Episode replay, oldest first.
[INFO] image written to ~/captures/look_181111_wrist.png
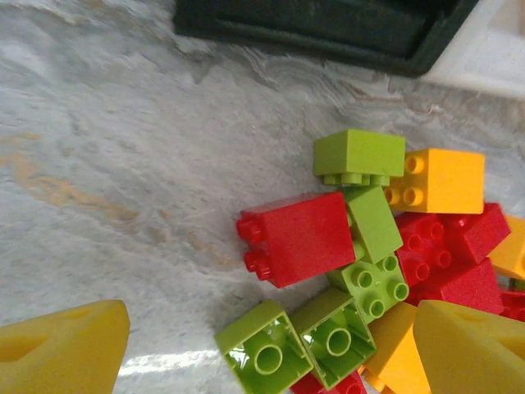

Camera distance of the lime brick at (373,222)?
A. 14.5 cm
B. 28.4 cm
A
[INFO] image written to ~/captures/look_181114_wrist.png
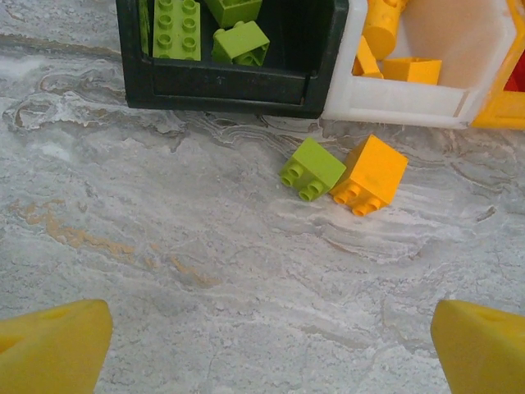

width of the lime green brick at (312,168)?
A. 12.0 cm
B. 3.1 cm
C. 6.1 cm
B
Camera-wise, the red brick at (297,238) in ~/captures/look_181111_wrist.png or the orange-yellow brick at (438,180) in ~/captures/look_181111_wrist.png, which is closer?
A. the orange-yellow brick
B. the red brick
B
